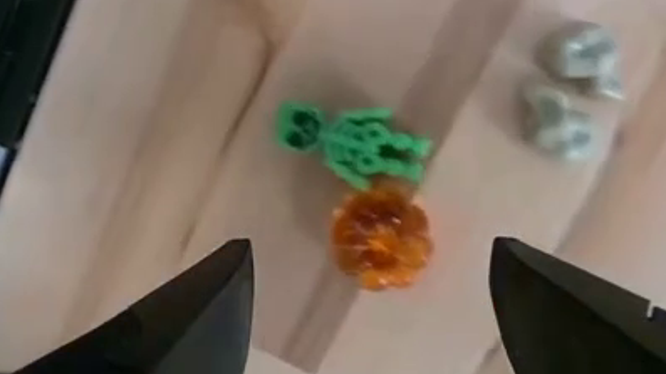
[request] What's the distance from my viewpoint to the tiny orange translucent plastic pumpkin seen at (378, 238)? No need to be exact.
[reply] Roughly 12 cm from the viewpoint.
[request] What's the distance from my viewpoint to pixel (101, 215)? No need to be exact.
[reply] Roughly 14 cm from the viewpoint.
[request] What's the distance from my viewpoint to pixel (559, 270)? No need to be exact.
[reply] Roughly 9 cm from the viewpoint.
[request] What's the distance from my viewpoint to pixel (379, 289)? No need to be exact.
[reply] Roughly 13 cm from the viewpoint.
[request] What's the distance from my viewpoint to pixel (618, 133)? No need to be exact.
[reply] Roughly 12 cm from the viewpoint.
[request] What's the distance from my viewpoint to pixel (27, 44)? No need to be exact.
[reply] Roughly 13 cm from the viewpoint.
